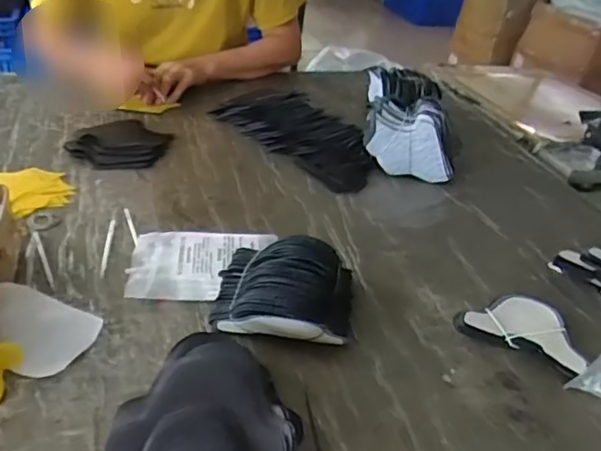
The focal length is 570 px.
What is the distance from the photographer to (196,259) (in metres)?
0.651

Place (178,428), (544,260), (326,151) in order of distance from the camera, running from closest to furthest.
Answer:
(178,428) < (544,260) < (326,151)

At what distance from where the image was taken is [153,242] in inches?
26.33

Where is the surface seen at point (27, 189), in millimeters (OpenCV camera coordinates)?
(-368, -48, 761)

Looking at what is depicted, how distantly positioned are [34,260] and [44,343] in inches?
5.63

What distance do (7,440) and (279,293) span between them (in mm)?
259

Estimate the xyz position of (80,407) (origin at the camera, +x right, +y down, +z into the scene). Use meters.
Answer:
(-0.195, 0.162, 0.502)

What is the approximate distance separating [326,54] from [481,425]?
139.5 centimetres

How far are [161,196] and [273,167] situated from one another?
7.28 inches

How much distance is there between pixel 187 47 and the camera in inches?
42.51

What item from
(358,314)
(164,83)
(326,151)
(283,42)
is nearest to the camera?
(358,314)

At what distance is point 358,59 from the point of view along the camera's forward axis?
5.602 feet

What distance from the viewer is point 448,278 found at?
699 mm

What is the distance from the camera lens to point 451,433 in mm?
516

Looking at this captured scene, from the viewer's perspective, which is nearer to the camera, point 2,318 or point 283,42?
point 2,318

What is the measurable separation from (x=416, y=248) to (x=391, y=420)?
0.274 m

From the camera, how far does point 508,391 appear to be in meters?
0.563

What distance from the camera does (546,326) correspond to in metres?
0.616

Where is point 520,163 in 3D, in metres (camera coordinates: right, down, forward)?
(0.370, -0.104, 0.952)

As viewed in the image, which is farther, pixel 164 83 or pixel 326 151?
pixel 164 83

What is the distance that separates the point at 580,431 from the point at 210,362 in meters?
0.350

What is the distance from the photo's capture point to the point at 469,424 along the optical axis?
0.527 m

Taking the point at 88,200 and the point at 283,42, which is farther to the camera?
the point at 283,42
